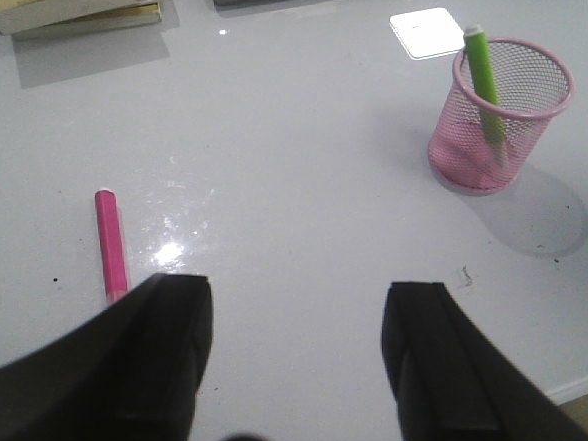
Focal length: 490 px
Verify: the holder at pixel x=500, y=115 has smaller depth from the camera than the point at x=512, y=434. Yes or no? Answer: no
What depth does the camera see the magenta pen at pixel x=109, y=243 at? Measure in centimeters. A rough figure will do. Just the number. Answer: 38
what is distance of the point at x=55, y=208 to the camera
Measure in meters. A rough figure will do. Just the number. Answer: 0.41
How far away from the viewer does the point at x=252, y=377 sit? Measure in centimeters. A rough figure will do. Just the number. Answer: 34
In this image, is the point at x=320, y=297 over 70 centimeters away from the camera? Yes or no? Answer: no
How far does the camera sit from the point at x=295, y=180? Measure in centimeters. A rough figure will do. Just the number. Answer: 43
